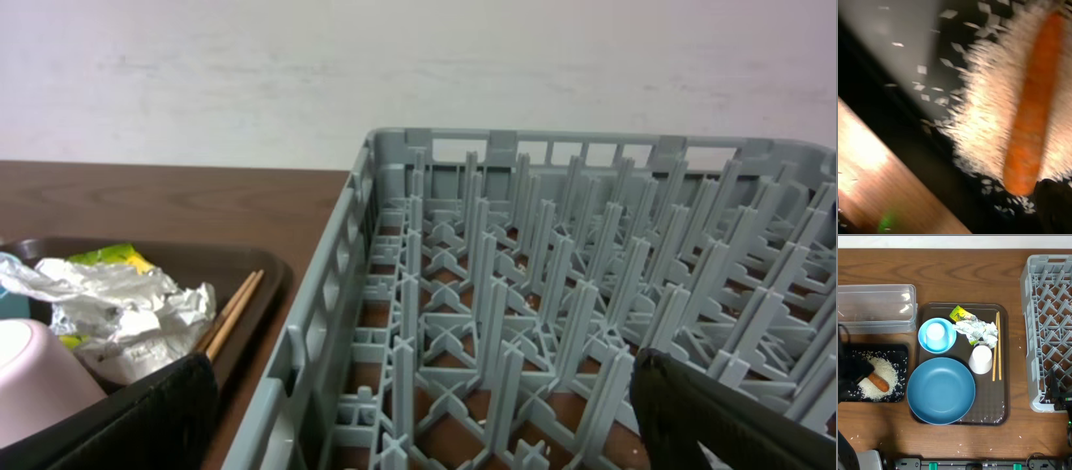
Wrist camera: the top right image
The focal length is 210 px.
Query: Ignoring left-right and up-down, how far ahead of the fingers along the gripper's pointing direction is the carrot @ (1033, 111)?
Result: 2.0 in.
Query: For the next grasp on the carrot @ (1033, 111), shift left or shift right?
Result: Right.
